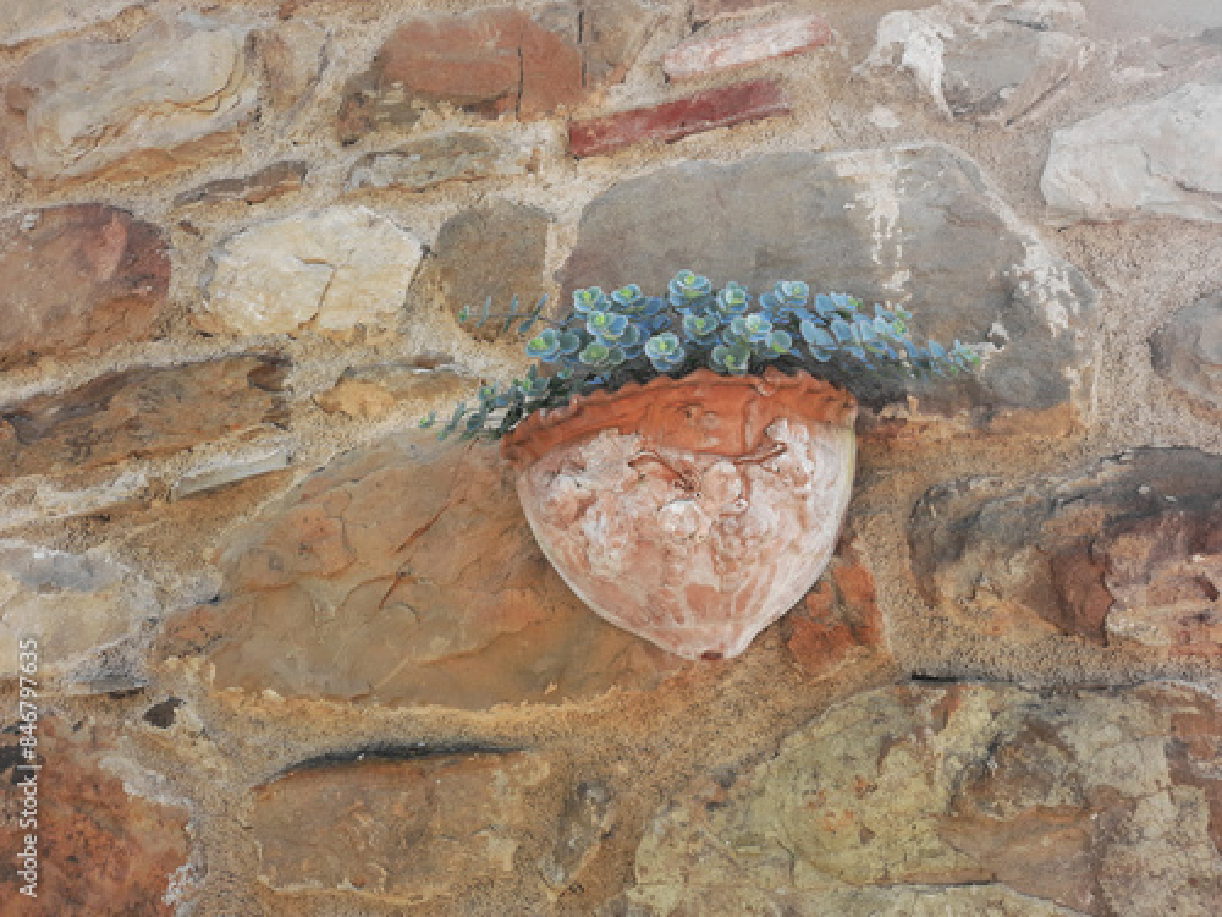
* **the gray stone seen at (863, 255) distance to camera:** 4 ft.
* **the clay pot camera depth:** 4 ft.
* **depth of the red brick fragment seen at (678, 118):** 5 ft.
